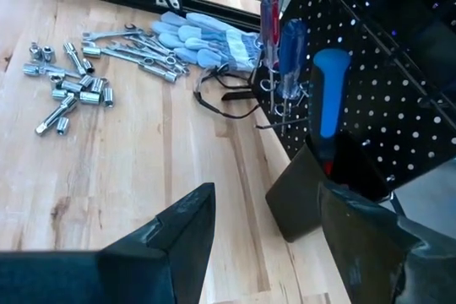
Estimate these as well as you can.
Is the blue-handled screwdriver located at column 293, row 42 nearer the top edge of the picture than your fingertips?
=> Yes.
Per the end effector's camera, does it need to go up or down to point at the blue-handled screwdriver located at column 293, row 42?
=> Direction: up.
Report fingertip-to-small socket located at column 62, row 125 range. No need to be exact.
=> About 36 cm.
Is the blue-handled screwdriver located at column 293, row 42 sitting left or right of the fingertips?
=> From what I can see, right.
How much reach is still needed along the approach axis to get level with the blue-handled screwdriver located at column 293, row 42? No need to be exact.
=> I'd say 23 cm.
